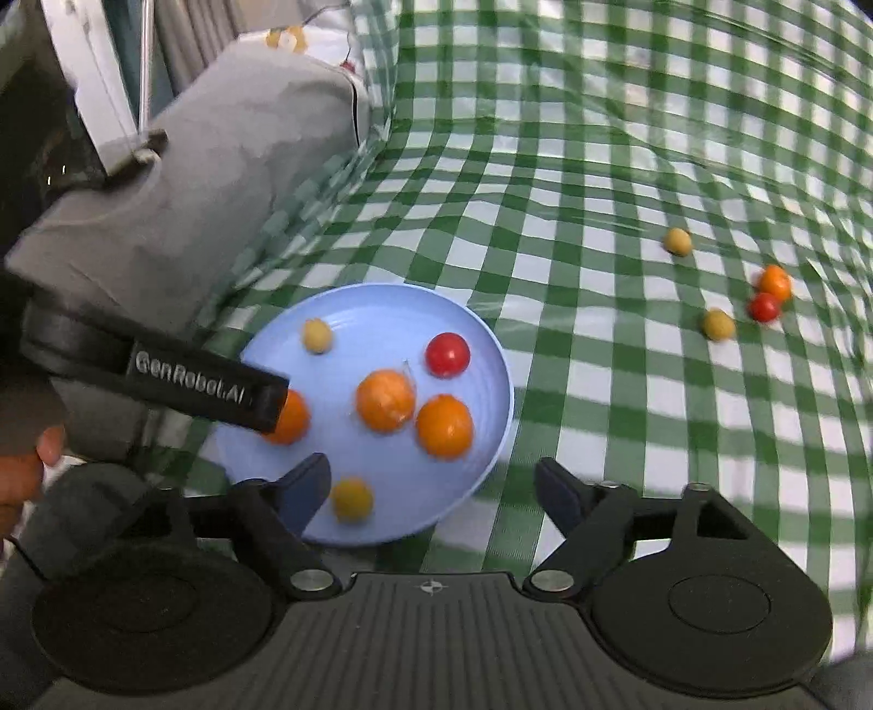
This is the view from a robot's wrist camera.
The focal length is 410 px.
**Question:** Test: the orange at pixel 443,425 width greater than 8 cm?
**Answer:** No

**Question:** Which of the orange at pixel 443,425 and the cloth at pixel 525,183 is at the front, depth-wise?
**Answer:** The orange

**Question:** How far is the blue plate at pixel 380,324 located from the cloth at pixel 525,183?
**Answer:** Approximately 25.8 cm

